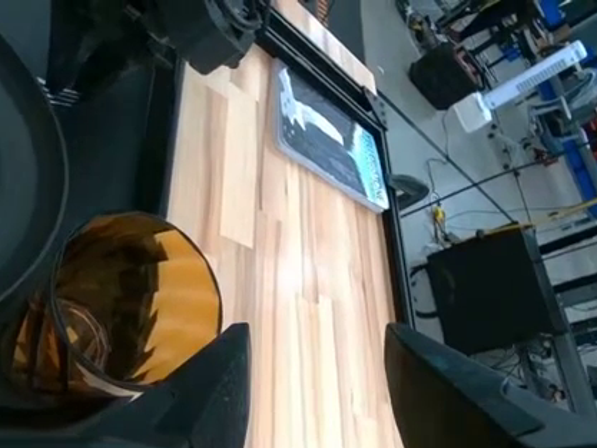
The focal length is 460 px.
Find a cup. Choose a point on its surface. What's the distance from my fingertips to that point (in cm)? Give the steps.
Where the fingertips would meet: pixel (324, 340), depth ≈ 10.9 cm
Cup: pixel (112, 322), depth ≈ 31.3 cm
Forward = object depth - fingertip depth = 31.3 - 10.9 = 20.4 cm
Right of the fingertips ≈ -12.4 cm
Down from the fingertips ≈ 2.3 cm
Distance = √(forward² + right² + down²) = √(20.4² + (-12.4)² + 2.3²) = 24.0 cm
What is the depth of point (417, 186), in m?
0.730
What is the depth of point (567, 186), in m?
4.701
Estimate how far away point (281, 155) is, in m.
0.558
